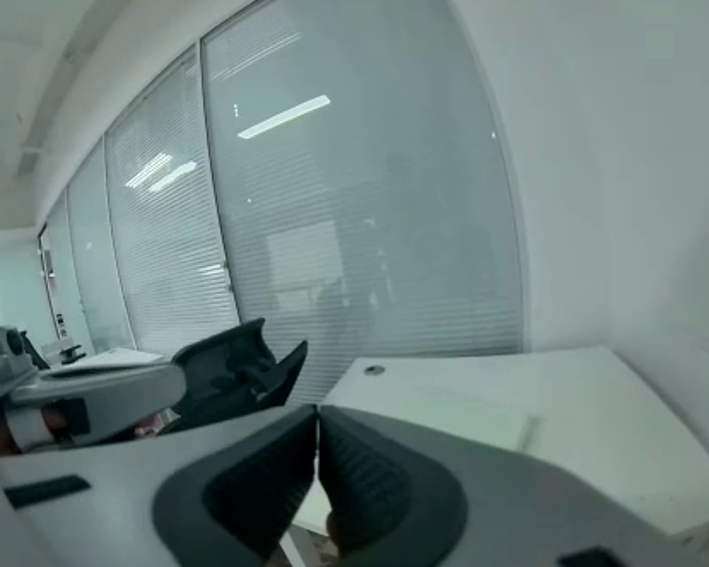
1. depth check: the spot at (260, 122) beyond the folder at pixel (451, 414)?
yes
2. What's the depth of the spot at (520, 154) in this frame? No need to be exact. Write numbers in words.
twenty-six inches
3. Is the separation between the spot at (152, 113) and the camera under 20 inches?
no
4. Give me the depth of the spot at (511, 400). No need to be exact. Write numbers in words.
twenty-one inches
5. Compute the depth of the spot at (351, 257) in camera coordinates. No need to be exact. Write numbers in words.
thirty-four inches
